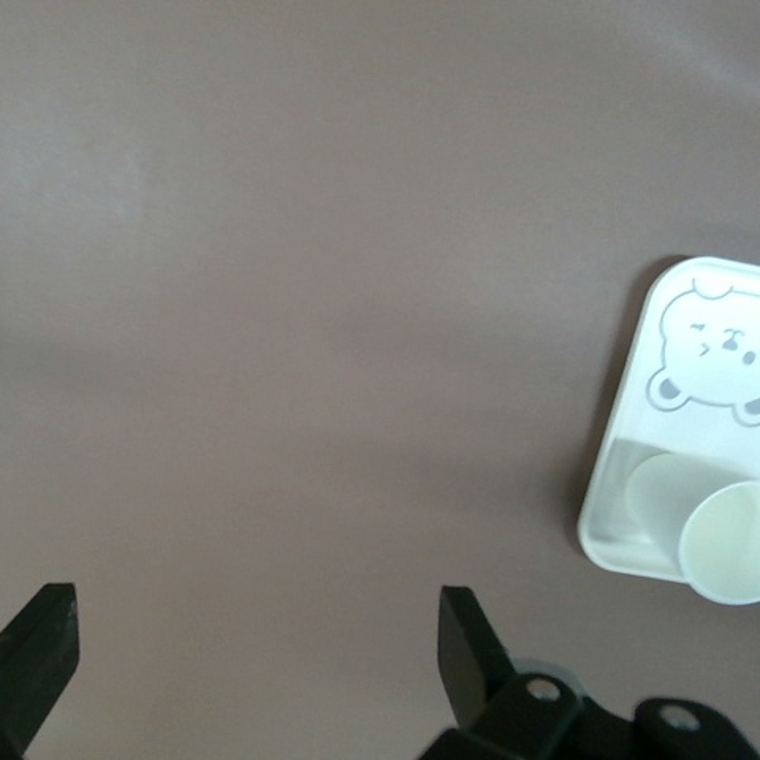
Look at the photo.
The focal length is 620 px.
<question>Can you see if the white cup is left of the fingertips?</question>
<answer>No.</answer>
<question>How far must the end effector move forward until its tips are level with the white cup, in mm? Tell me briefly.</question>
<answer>Close to 201 mm.</answer>
